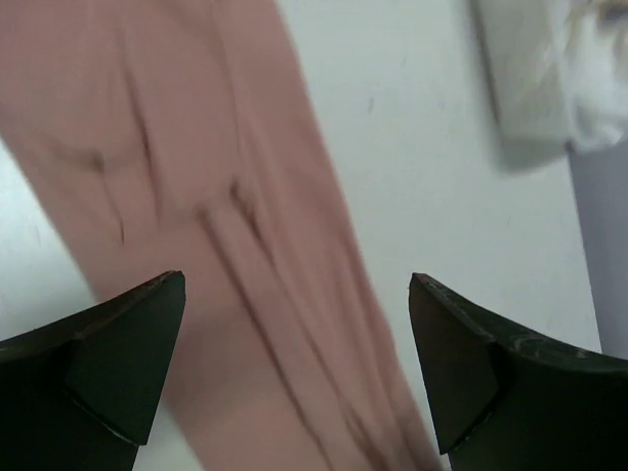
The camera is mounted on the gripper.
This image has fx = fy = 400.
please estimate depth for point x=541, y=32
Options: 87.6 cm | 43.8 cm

43.8 cm

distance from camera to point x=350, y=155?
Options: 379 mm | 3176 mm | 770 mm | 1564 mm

379 mm

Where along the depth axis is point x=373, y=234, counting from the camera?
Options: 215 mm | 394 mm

394 mm

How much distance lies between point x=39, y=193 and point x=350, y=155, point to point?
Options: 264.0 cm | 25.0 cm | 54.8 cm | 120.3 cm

25.0 cm

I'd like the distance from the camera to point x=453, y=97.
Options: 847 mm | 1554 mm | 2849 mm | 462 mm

462 mm

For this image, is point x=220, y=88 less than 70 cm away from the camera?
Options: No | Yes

Yes

